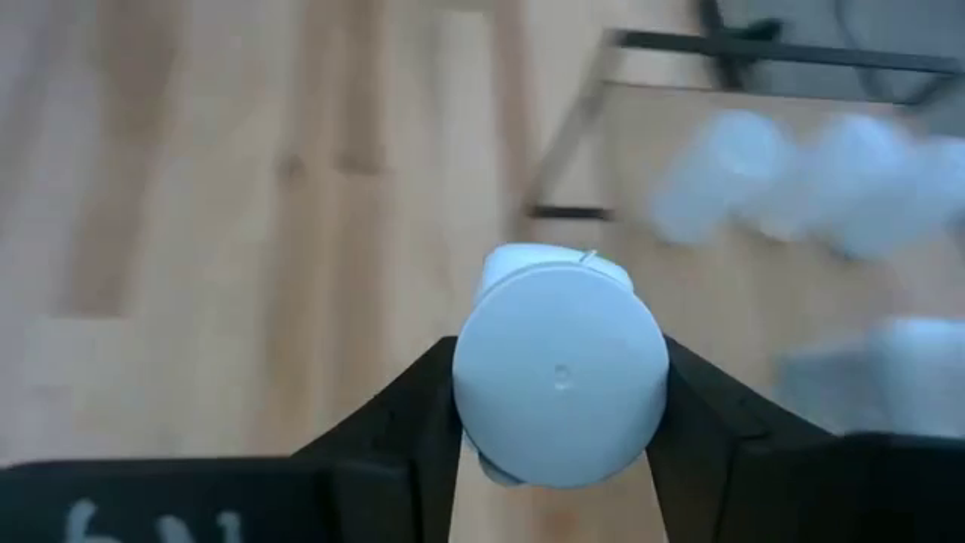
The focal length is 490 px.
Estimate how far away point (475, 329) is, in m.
0.09
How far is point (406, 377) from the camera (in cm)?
8.2
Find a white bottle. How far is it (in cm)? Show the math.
Position in the image: (842, 168)
Edges: (801, 153), (853, 206)
Apparent size = √((853 - 801)² + (206 - 153)²) = 74 px
Real size ≈ 3.3 cm
Depth = focal length × real size / apparent size = 490 × 3.3 / 74 = 21.9 cm
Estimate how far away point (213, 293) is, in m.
0.34
